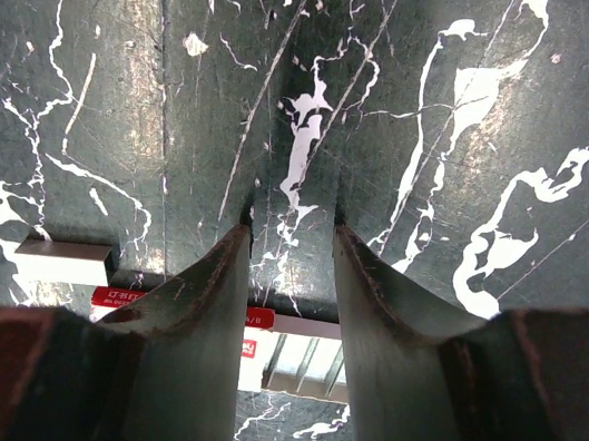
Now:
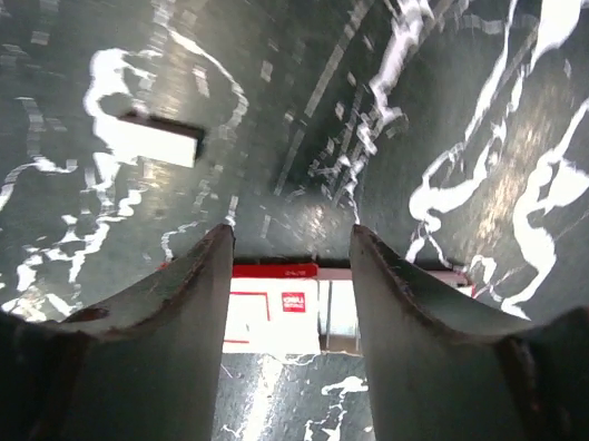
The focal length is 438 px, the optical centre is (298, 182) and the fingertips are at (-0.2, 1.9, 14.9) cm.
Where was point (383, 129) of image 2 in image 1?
[300, 223]
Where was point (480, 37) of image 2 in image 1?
[389, 126]
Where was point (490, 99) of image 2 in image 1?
[411, 183]
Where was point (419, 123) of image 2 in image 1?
[337, 212]
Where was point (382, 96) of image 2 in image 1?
[292, 192]
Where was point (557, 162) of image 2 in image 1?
[491, 232]
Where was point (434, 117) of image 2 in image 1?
[353, 206]
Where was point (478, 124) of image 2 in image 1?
[401, 206]
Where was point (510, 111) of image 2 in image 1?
[435, 192]
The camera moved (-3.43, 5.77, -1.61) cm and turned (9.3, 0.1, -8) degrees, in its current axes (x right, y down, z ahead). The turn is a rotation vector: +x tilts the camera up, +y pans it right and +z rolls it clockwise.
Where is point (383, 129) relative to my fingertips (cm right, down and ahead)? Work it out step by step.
In image 1: (300, 223)
Lens distortion: small
With the camera's turn undone = (300, 223) rotated by (-9.3, -0.1, 8) degrees = (288, 296)
Parallax in y = 296 - 129 = 167 px
Pixels from centre = 296 - 182 = 114 px
Depth = (focal length * move down - pixels from centre * move ahead) / parallax = (438 * 5.77 - 114 * (-1.61)) / 167 = (2527.26 - (-183.54)) / 167 = 2710.8 / 167 = 16.2 cm
Right of the camera = (x - centre x) * depth / focal length = (383 - 298) * 16.2 / 438 = 3.1 cm
Down from the camera = (y - centre y) * depth / focal length = (129 - 182) * 16.2 / 438 = -2.0 cm
From the fingertips = (right, down, depth) - fingertips = (3.1, -2.0, 16.2) - (-0.2, 1.9, 14.9) = (3.3, -3.9, 1.3) cm
Would closing now pinch that exact spot? no
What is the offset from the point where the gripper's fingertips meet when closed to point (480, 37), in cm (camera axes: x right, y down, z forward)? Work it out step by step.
In image 1: (389, 126)
Lens distortion: small
With the camera's turn undone = (389, 126) rotated by (-9.3, -0.1, 8) degrees = (390, 210)
Parallax in y = 210 - 37 = 173 px
Pixels from centre = 210 - 182 = 28 px
Depth = (focal length * move down - pixels from centre * move ahead) / parallax = (438 * 5.77 - 28 * (-1.61)) / 173 = (2527.26 - (-45.08)) / 173 = 2572.34 / 173 = 14.9 cm
Right of the camera = (x - centre x) * depth / focal length = (480 - 298) * 14.9 / 438 = 6.2 cm
Down from the camera = (y - centre y) * depth / focal length = (37 - 182) * 14.9 / 438 = -4.9 cm
From the fingertips = (right, down, depth) - fingertips = (6.2, -4.9, 14.9) - (-0.2, 1.9, 14.9) = (6.4, -6.8, 0.0) cm
Would closing now pinch that exact spot? no
